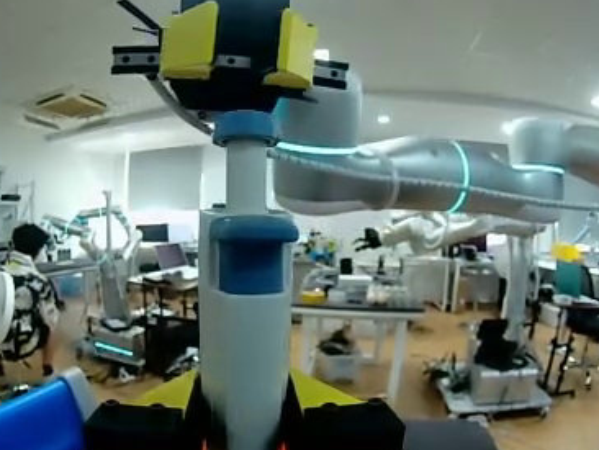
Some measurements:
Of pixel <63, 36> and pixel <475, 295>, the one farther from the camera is pixel <475, 295>.
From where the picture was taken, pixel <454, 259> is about 4.41 metres away.
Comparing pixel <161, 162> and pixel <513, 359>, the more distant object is pixel <161, 162>.
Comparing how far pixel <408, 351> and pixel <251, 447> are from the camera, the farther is pixel <408, 351>.
